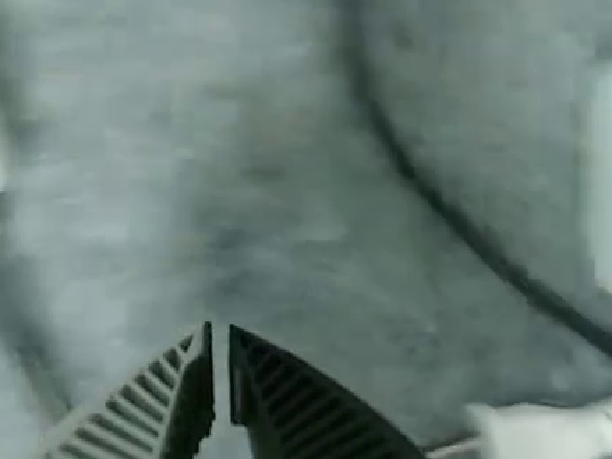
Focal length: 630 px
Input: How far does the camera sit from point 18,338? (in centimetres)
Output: 13.7 centimetres
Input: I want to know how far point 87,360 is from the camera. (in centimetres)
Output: 13.9 centimetres
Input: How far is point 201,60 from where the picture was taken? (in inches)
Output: 5.4 inches
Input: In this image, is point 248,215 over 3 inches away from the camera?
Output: yep
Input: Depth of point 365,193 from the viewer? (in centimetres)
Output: 14.2 centimetres
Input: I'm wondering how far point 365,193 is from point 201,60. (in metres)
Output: 0.047 metres
